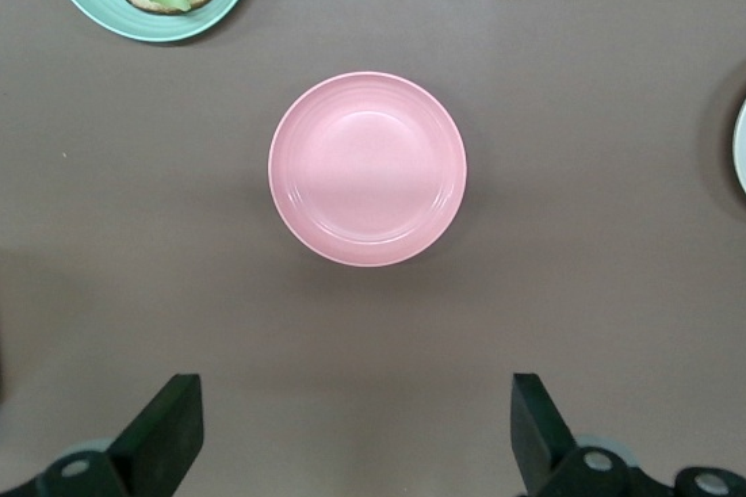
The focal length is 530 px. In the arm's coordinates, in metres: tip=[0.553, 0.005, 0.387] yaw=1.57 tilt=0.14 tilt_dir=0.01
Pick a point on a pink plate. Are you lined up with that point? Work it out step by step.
Pink plate: pixel (368, 168)
Where the gripper would land: (380, 162)
Gap right in the picture ≈ -0.012 m
Gap up in the picture ≈ -0.006 m
Picture right, in the arm's axes = (cos(yaw), sin(yaw)) = (cos(1.57), sin(1.57)) = (0.001, 1.000)
Picture up, in the arm's axes = (-sin(yaw), cos(yaw)) = (-1.000, 0.001)
Move = gap right · picture right + gap up · picture up = -0.012 · (0.001, 1.000) + (-0.006) · (-1.000, 0.001) = (0.006, -0.012) m
New position = tip + move = (0.553, 0.005) + (0.006, -0.012) = (0.559, -0.007) m
Distance to move = √(0.006² + (-0.012)²) = 0.013 m
Lined up (within 0.02 m)? 0.013 < 0.02, so yes
